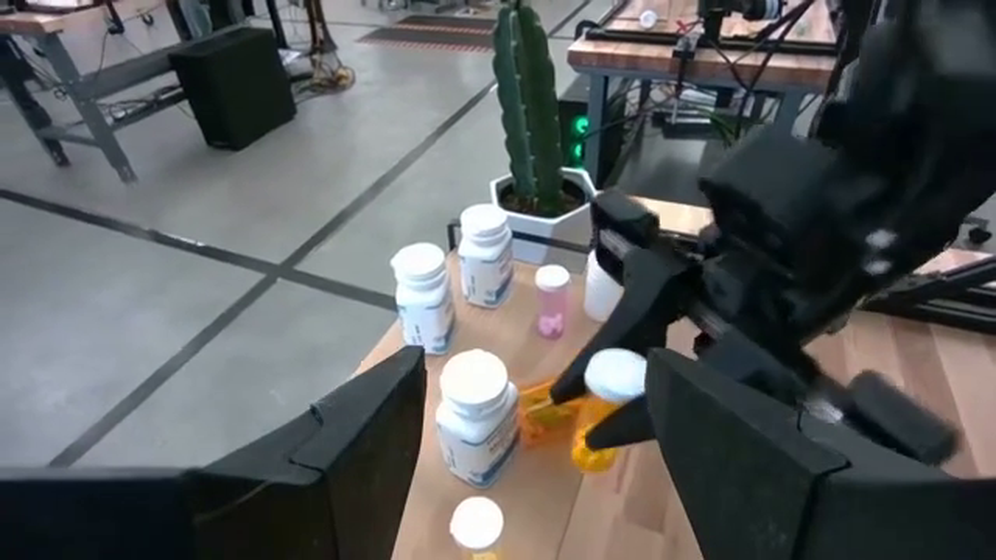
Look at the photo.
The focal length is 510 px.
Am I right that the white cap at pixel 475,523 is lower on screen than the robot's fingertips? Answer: Yes.
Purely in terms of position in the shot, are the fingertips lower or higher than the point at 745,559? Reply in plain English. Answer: In the shot, the fingertips appear higher than the point at 745,559.
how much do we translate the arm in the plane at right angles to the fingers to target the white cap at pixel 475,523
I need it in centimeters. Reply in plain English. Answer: Needs 2.4 centimetres to the left and 14.6 centimetres down to point at the white cap at pixel 475,523.
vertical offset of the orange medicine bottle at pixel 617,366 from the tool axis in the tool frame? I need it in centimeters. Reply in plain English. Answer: The up/down move of the end effector in its own frame that lines it up with the orange medicine bottle at pixel 617,366 is 5.1 centimetres down.
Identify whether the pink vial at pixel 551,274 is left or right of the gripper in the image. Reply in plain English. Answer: Confirmed: right.
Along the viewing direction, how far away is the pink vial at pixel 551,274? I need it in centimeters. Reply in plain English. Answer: The pink vial at pixel 551,274 sits about 40.7 centimetres away.
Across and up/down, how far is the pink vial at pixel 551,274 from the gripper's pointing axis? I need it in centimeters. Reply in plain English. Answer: The sideways and vertical offset from the gripper's axis to the pink vial at pixel 551,274 is 2.9 centimetres to the right and 7.6 centimetres down.
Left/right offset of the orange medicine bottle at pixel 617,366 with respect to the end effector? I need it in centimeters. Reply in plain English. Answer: 3.9 centimetres to the right or so.
